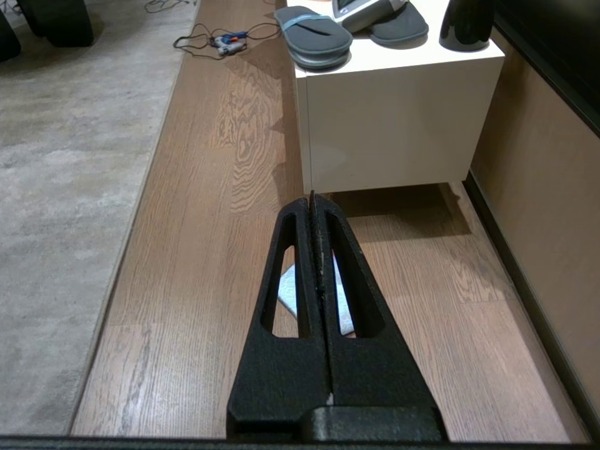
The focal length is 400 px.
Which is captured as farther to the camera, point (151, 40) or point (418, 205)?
point (151, 40)

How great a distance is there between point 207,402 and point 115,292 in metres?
0.365

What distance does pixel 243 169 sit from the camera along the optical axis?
1.207 meters

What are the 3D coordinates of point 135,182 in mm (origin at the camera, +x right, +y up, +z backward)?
(-504, 130, -1181)

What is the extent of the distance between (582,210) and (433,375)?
381mm

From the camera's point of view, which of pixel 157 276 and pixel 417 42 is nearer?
pixel 417 42

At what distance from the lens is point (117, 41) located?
6.206 feet

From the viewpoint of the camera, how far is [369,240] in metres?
0.997

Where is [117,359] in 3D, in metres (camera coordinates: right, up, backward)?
(-0.387, -0.281, -0.814)

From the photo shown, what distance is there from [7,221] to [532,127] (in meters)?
1.336

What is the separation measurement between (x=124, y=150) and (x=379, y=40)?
898 millimetres

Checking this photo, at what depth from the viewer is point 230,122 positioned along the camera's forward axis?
1379 mm

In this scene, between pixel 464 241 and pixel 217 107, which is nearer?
pixel 464 241

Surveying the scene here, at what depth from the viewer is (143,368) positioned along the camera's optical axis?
2.617 feet

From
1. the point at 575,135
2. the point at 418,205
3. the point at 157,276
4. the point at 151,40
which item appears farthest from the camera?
the point at 151,40

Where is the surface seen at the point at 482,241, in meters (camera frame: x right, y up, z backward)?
(0.430, -0.038, -0.982)

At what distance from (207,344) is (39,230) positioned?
0.625 metres

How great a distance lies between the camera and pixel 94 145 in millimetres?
1322

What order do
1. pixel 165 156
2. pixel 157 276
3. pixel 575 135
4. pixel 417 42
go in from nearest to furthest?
1. pixel 575 135
2. pixel 417 42
3. pixel 157 276
4. pixel 165 156

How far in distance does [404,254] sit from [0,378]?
918 mm

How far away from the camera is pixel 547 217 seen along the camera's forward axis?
77.1cm

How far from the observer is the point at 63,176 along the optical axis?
1.220 metres

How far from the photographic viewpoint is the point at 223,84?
1564 millimetres
